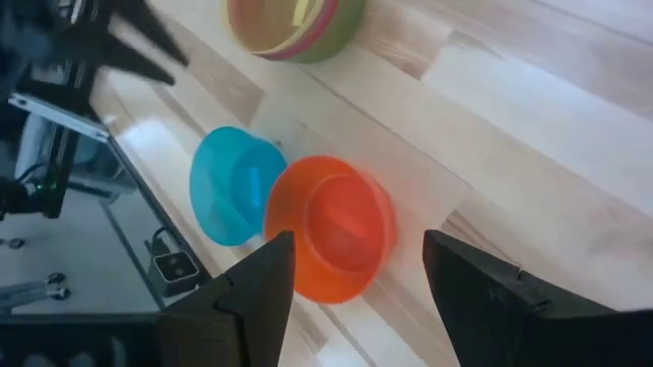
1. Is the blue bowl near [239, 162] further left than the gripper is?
Yes
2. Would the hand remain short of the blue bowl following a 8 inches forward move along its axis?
Yes
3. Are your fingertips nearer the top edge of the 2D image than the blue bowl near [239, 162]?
No
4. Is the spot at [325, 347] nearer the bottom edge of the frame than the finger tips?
Yes
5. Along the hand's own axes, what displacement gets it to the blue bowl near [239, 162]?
4.4 inches left, 2.1 inches down, 10.5 inches forward
